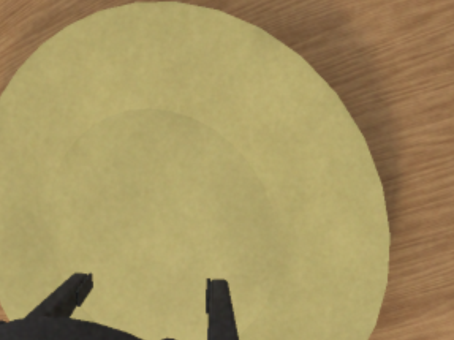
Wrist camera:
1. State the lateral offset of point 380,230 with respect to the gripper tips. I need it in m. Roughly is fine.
right: 0.10 m
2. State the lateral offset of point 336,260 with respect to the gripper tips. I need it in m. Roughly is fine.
right: 0.08 m
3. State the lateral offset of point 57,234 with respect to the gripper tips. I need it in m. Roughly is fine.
left: 0.08 m
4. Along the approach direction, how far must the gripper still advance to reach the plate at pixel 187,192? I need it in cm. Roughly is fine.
about 8 cm
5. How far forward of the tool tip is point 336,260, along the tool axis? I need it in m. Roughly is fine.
about 0.04 m
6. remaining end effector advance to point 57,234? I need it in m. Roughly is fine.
about 0.11 m
